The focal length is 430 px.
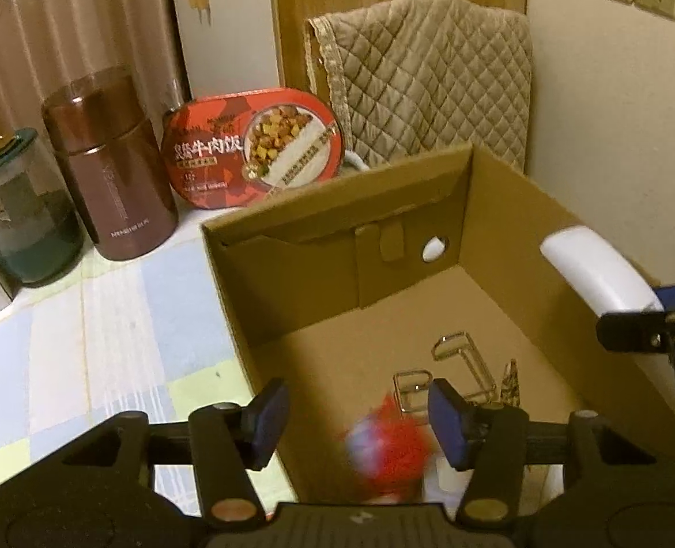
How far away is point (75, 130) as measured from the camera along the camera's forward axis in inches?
13.60

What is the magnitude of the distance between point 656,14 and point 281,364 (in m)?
0.728

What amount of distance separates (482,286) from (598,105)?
524 mm

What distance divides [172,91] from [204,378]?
3.740ft

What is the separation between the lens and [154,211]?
439 millimetres

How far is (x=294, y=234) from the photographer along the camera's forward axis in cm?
29.1

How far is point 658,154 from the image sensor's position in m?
0.557

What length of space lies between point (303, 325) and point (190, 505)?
0.169 meters

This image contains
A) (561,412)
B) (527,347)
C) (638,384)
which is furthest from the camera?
(527,347)

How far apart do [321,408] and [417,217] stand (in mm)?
162

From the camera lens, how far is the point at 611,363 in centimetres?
24.5

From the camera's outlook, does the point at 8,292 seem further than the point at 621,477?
Yes

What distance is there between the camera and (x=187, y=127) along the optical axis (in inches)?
17.53

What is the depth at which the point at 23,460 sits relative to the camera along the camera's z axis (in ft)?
0.883

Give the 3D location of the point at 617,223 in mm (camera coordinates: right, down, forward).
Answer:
(527, -100, 691)

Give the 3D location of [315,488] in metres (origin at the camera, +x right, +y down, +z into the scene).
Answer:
(-0.016, 0.139, 0.256)

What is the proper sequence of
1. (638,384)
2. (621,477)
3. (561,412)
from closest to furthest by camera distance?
(621,477) < (638,384) < (561,412)

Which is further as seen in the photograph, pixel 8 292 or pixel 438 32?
pixel 438 32

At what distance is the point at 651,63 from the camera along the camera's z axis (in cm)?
49.5

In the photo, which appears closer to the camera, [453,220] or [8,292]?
[453,220]

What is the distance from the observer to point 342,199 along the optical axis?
28.9 centimetres

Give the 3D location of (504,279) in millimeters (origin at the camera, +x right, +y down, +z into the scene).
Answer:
(137, 4, 337)

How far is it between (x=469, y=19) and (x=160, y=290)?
0.572 meters
